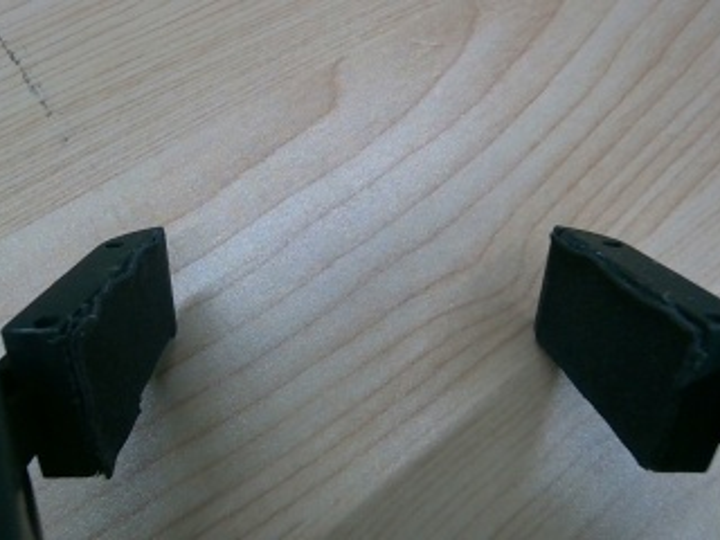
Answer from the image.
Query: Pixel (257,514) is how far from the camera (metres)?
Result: Estimated at 0.092 metres.
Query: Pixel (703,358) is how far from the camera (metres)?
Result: Estimated at 0.063 metres.
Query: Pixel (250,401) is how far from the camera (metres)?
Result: Estimated at 0.100 metres.
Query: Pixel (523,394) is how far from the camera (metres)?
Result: Estimated at 0.105 metres.
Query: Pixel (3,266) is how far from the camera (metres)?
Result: Estimated at 0.106 metres.
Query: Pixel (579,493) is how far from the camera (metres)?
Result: Estimated at 0.099 metres.
